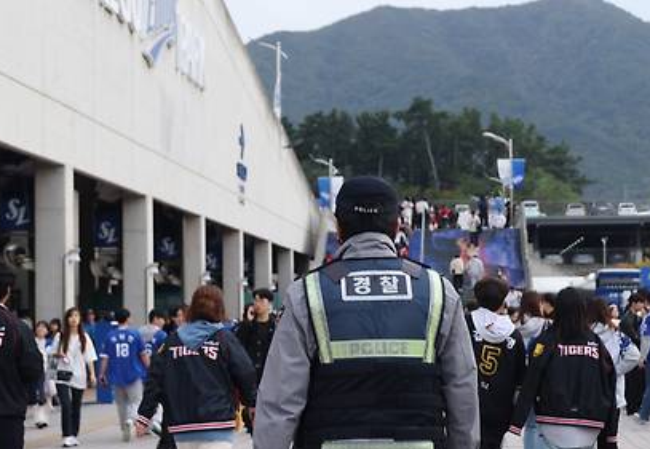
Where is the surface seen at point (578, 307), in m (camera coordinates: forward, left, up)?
(9.76, -1.84, -0.60)

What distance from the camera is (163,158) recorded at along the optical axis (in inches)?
1367

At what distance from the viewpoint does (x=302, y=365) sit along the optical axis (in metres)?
4.26

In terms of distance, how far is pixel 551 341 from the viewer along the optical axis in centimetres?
960

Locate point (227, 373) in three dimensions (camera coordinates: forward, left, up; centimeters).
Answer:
(902, 65, -99)

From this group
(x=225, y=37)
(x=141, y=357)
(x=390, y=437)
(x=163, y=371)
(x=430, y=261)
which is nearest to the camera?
(x=390, y=437)

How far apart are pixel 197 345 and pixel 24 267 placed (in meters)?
22.8

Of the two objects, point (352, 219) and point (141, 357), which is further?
point (141, 357)

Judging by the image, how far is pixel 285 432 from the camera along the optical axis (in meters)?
4.22

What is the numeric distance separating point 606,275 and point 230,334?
40.4 metres

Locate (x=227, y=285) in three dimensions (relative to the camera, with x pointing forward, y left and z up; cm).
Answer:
(4589, 329, -206)

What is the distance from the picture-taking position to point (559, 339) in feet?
31.4

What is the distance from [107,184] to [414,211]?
122 ft

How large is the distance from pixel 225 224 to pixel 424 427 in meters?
38.9

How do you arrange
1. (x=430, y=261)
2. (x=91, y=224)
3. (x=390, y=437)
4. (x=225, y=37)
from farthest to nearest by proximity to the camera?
(x=430, y=261) → (x=225, y=37) → (x=91, y=224) → (x=390, y=437)

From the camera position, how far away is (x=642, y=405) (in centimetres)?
1929

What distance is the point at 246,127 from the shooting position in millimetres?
46787

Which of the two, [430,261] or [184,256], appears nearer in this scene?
[184,256]

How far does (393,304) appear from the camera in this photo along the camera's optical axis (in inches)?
170

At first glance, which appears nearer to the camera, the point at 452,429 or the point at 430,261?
the point at 452,429

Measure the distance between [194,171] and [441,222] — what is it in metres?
31.4

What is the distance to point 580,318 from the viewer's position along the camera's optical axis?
31.8ft

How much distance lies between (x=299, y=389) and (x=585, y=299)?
5973 millimetres
